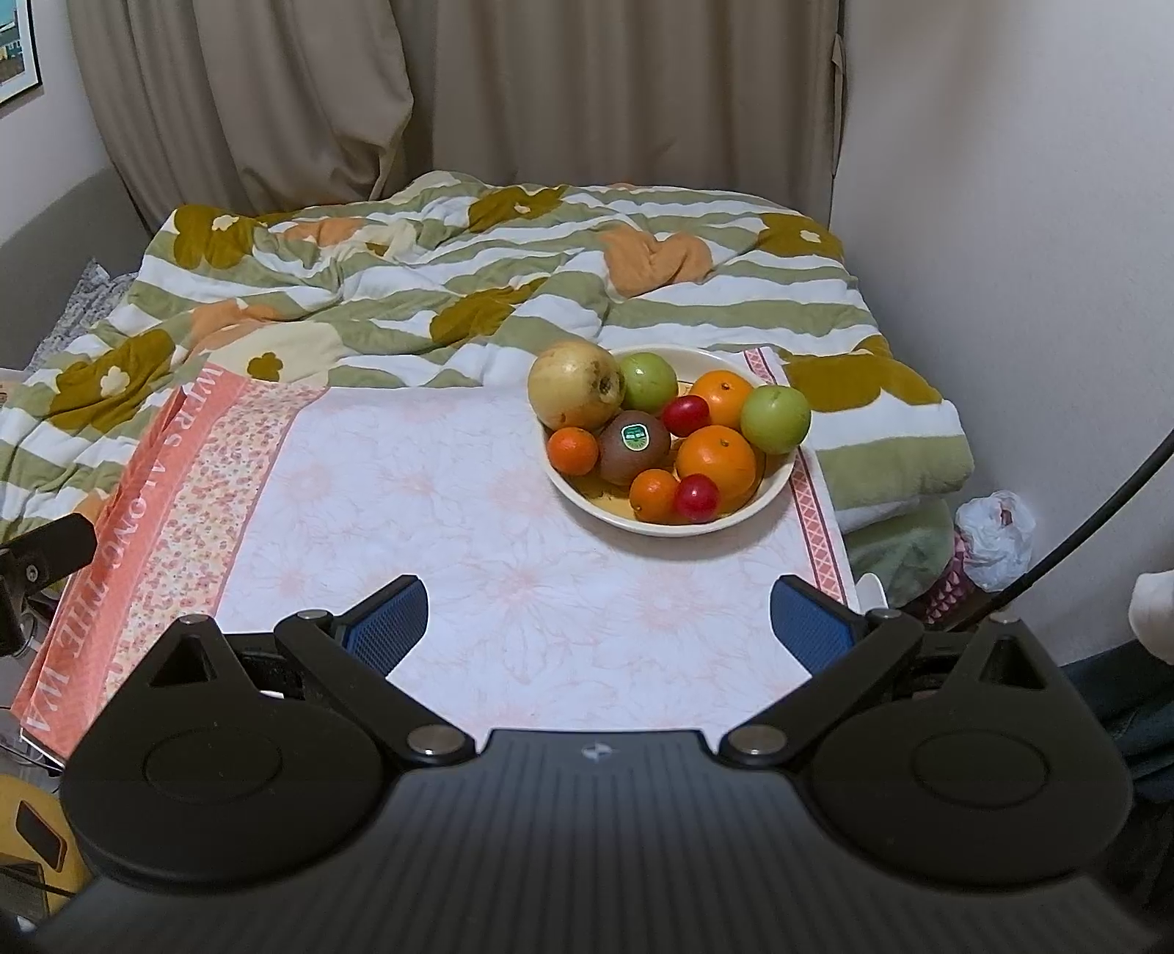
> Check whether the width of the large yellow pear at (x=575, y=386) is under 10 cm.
Yes.
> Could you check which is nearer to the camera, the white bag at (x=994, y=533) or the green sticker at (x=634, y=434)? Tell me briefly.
Pretty sure it's the green sticker.
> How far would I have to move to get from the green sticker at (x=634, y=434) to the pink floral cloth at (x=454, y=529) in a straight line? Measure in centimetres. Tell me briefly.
roughly 15 cm
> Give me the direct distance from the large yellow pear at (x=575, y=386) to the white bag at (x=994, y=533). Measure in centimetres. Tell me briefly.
I'd say 70 cm.
